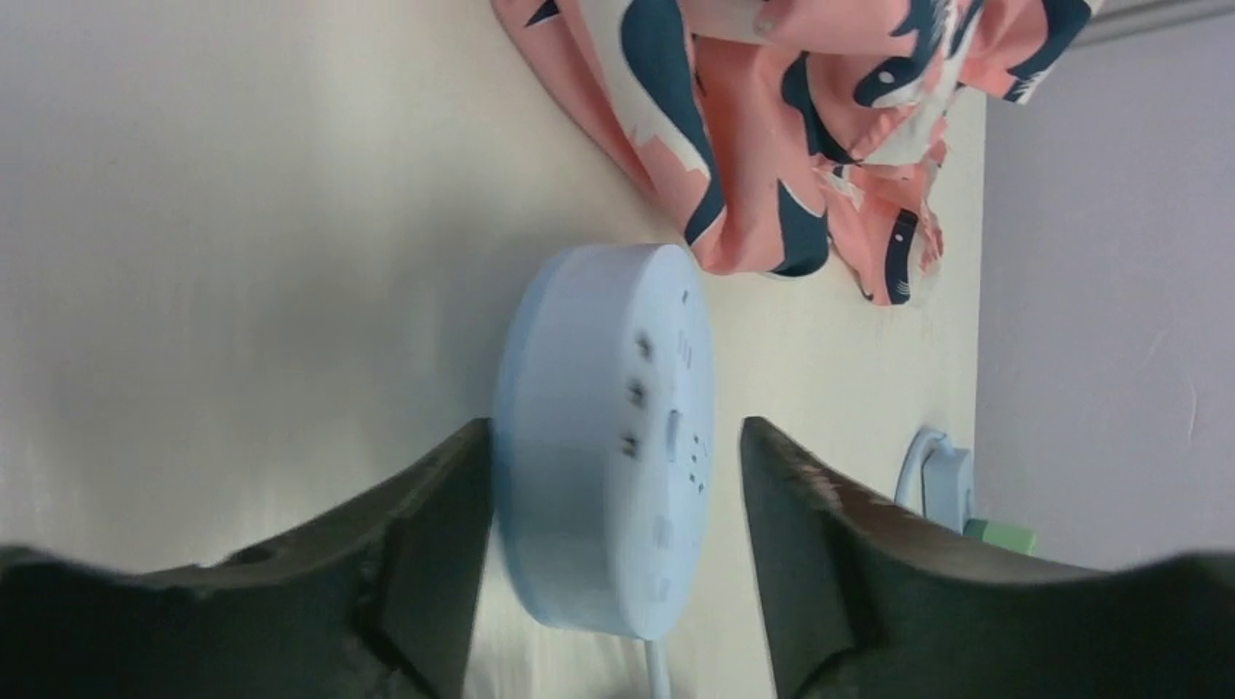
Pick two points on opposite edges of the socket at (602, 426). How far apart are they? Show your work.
True size ≈ 8.9 cm
Edges: (602, 245), (602, 632)
Size in the image = 632 - 245 = 387 px
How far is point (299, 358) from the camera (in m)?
0.144
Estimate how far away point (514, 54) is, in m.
0.184
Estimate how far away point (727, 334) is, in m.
0.277
